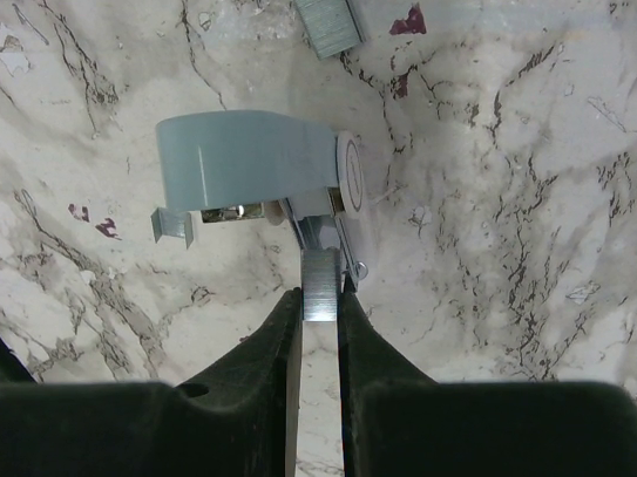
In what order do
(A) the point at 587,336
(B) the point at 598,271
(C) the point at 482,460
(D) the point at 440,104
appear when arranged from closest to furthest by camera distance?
1. (C) the point at 482,460
2. (D) the point at 440,104
3. (B) the point at 598,271
4. (A) the point at 587,336

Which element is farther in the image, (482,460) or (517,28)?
(517,28)

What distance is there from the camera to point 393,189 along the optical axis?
0.15 meters

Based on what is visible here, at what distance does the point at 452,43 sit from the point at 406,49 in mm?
12

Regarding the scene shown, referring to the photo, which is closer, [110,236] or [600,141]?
[600,141]

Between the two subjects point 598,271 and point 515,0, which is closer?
point 515,0

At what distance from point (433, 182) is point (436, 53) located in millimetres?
41

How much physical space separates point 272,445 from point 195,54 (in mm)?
110

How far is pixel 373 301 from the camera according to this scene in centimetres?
18.6

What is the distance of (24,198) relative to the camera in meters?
0.18

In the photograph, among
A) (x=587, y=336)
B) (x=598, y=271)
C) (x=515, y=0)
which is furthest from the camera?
(x=587, y=336)

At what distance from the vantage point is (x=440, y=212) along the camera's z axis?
15.4 centimetres

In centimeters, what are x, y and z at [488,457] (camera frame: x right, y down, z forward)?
(1.1, 1.5, 3.0)

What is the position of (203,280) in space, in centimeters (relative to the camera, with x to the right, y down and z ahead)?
(-4.8, 1.8, 19.5)

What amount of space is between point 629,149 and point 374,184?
0.08m

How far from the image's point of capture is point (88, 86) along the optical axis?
0.485 ft

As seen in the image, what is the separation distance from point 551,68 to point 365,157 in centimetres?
5.8

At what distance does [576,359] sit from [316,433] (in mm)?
145

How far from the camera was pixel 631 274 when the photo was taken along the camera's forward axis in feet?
0.51

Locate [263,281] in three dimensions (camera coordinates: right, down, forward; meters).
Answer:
(-0.022, 0.018, 0.190)

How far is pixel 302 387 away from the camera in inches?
9.19

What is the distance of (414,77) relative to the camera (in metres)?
0.13

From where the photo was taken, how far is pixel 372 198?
0.15 meters
